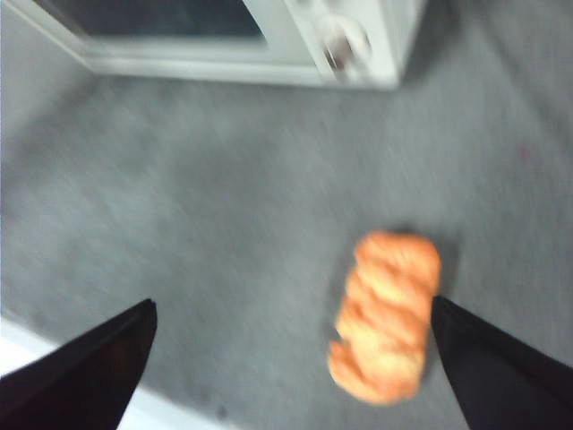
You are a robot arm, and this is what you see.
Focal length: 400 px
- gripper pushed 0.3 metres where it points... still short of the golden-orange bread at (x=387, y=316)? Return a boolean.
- false
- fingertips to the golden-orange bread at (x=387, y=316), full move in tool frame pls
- right 5.8 centimetres, down 8.1 centimetres, forward 11.0 centimetres
